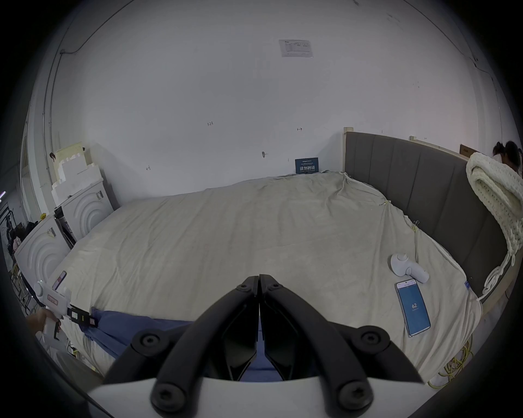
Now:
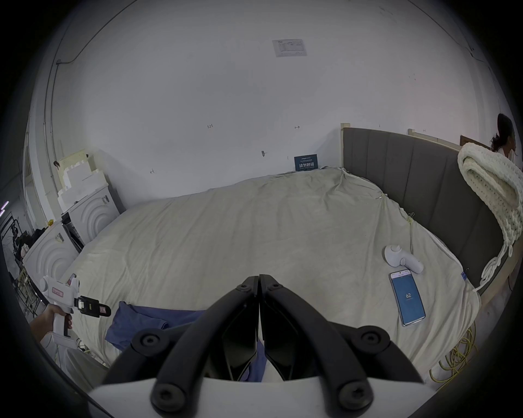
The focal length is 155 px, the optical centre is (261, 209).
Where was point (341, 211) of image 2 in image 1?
[344, 217]
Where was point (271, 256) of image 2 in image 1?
[272, 263]
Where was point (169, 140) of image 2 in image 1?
[167, 137]
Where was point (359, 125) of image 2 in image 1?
[362, 130]
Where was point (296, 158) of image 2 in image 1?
[296, 161]
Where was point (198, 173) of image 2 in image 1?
[195, 172]
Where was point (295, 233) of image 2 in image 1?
[297, 239]
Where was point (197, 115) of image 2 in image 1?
[198, 112]
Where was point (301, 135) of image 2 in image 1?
[303, 138]
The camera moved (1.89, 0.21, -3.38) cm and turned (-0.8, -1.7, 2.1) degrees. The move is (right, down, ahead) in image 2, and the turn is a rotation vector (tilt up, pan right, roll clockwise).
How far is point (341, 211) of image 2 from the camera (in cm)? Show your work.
Same point in image 1: (344, 217)
Lens distortion: too large to triangulate
Estimated depth ~ 56.1 cm
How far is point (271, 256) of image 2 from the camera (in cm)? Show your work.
Same point in image 1: (272, 263)
Lens distortion: small
Without the rotation = (272, 263) rotated by (0.8, 1.7, -2.1) degrees = (278, 260)
Shift in x = 278 - 271 = 7 px, too small to triangulate
Estimated depth ~ 45.2 cm
